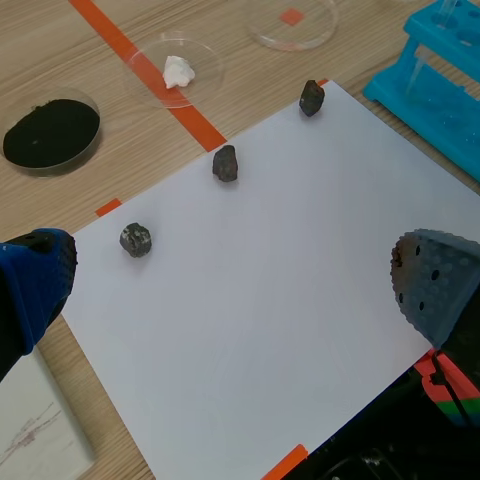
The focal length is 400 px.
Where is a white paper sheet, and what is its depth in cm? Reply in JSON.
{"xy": [237, 344], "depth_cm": 25.1}
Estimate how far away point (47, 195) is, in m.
0.31
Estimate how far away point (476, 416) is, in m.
0.23
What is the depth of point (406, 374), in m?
0.24
